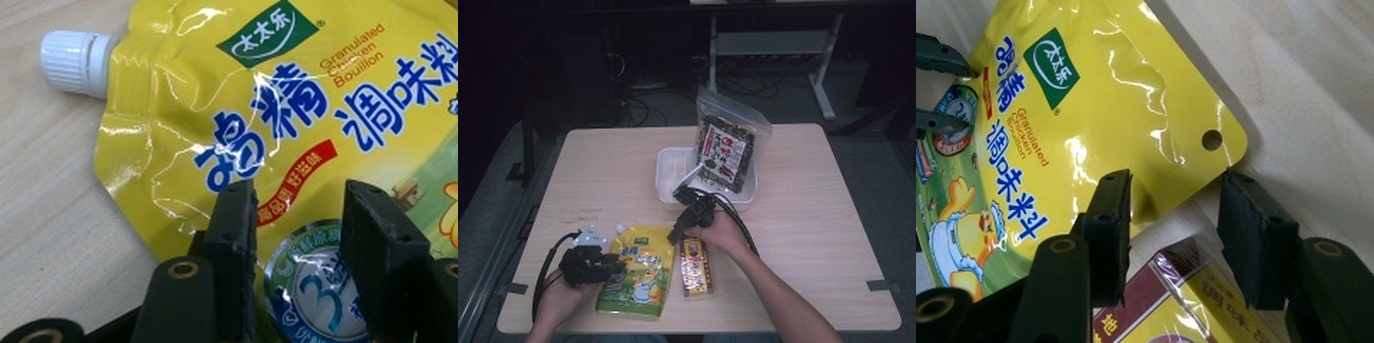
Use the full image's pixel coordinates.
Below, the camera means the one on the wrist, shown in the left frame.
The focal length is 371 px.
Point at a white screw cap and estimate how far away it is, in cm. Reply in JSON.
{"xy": [75, 61], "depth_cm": 12.3}
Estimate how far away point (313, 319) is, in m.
0.101
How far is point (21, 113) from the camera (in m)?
0.129
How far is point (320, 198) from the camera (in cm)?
11.4
